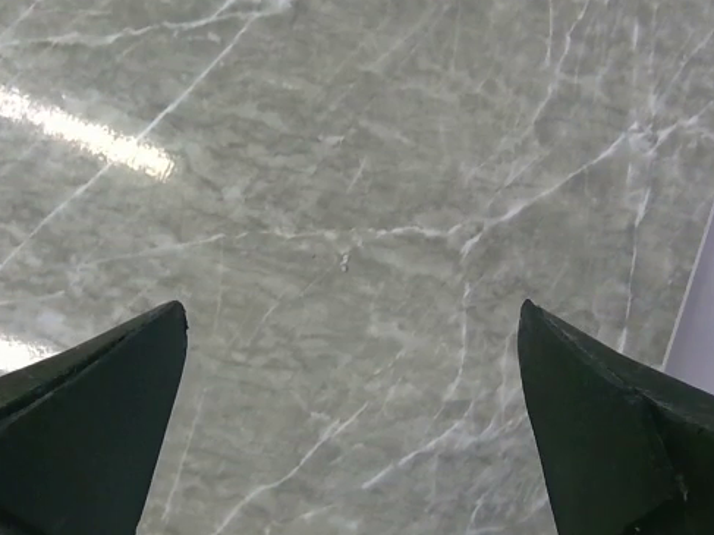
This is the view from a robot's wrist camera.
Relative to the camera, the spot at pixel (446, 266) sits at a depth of 41.3cm.
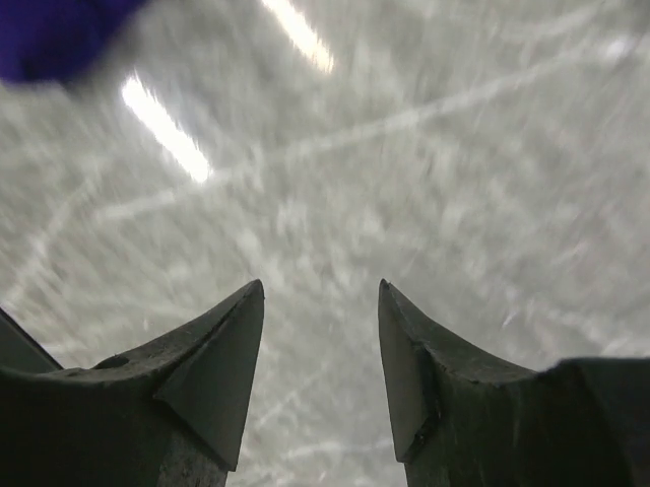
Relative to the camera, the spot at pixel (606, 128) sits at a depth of 25.6cm.
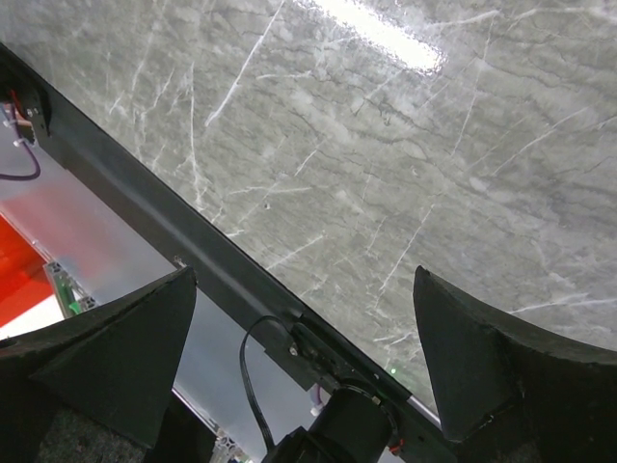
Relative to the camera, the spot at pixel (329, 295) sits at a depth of 32.6cm.
